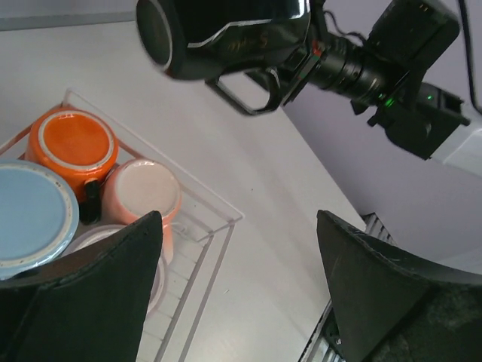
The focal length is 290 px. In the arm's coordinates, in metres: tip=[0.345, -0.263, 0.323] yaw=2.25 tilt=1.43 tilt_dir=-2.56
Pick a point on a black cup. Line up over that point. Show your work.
Black cup: at (219, 35)
Going straight down, the gripper lands at: (106, 297)
Error right in the image ≈ -0.023 m (measured in the arm's xy plane; from this camera angle, the point appears right of the landing spot)
Error up in the image ≈ 0.116 m
Image right, in the arm's axes = (cos(yaw), sin(yaw)) = (cos(2.25), sin(2.25)) = (-0.628, 0.778)
Image up, in the arm's axes = (-sin(yaw), cos(yaw)) = (-0.778, -0.628)
Move = error right * image right + error up * image up = -0.023 * (-0.628, 0.778) + 0.116 * (-0.778, -0.628) = (-0.076, -0.091) m
New position = tip + move = (0.345, -0.263) + (-0.076, -0.091) = (0.269, -0.354) m
Length of the move = sqrt((-0.076)^2 + (-0.091)^2) = 0.119 m
Already lined up (within 0.02 m)? 0.119 >= 0.02, so no
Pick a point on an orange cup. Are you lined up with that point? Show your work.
Orange cup: at (71, 147)
Going straight down, the gripper lands at: (106, 297)
Error right in the image ≈ -0.087 m
Error up in the image ≈ 0.122 m
Image right, in the arm's axes = (cos(yaw), sin(yaw)) = (cos(2.25), sin(2.25)) = (-0.628, 0.778)
Image up, in the arm's axes = (-sin(yaw), cos(yaw)) = (-0.778, -0.628)
Move = error right * image right + error up * image up = -0.087 * (-0.628, 0.778) + 0.122 * (-0.778, -0.628) = (-0.040, -0.144) m
New position = tip + move = (0.345, -0.263) + (-0.040, -0.144) = (0.305, -0.407) m
Length of the move = sqrt((-0.040)^2 + (-0.144)^2) = 0.149 m
Lined up (within 0.02 m)? 0.149 >= 0.02, so no
